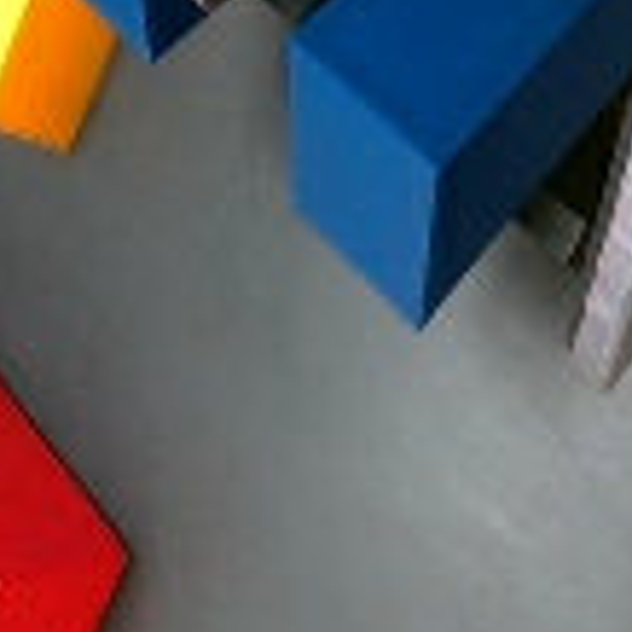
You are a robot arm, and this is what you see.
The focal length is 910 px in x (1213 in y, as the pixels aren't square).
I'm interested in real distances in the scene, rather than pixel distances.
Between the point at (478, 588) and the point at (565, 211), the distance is 3.3 in.
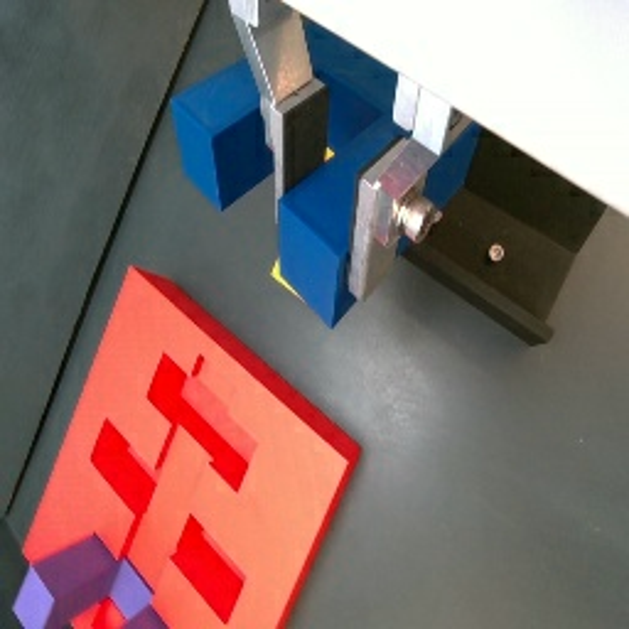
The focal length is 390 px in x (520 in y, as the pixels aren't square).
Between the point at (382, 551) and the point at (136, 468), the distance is 9.3 in.
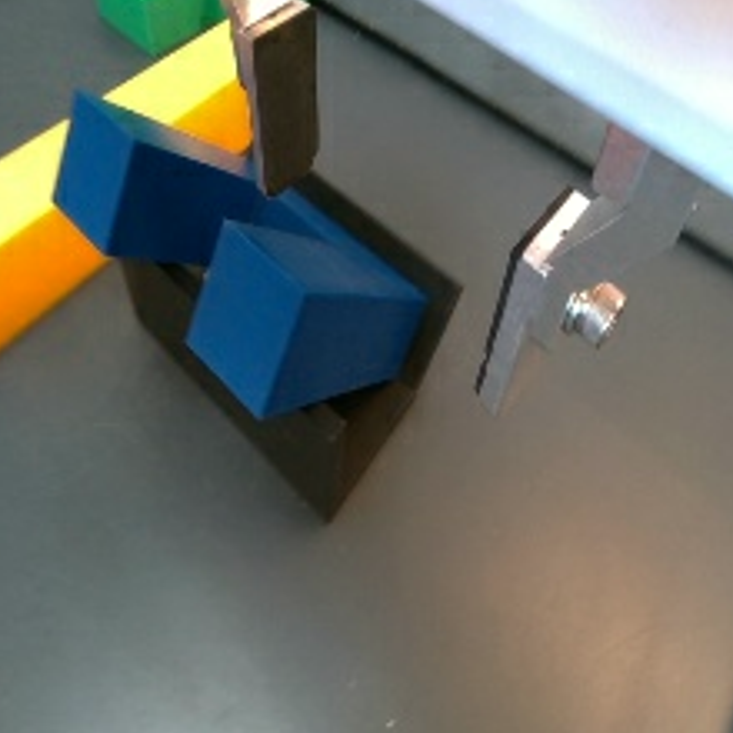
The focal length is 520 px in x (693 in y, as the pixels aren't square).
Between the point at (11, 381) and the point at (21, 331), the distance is 0.8 in.
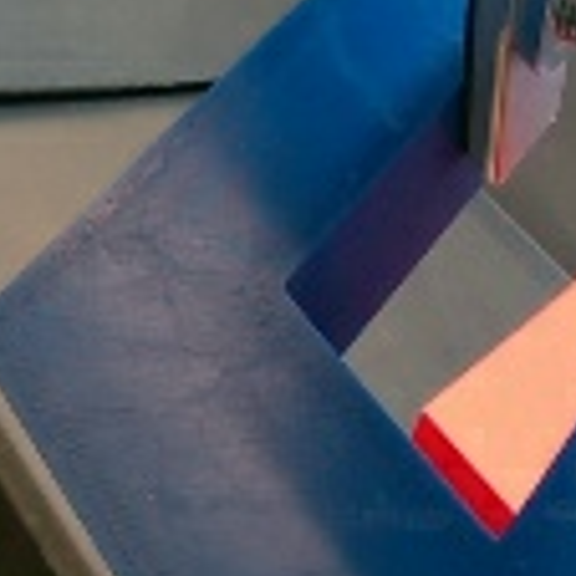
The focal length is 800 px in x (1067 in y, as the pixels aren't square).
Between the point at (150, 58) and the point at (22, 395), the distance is 11.7 in.
